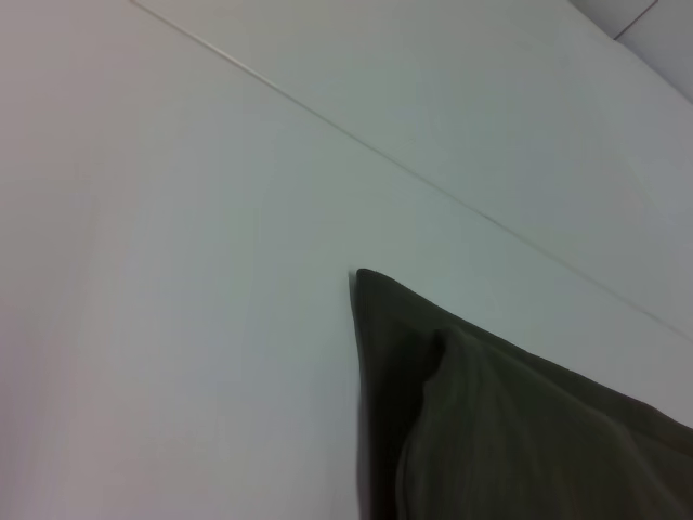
1. For this image, determine the depth of the cloth at (487, 424). Give it in centimeters. Reply in plain English.
Somewhere near 26.6 centimetres.
2. For this image, determine the depth of the surface at (33, 434). Give it in centimeters. Reply in plain English.
Somewhere near 16.6 centimetres.
3. For this image, determine the depth of the surface at (624, 308). Give it in centimeters. Reply in plain English.
Somewhere near 43.0 centimetres.
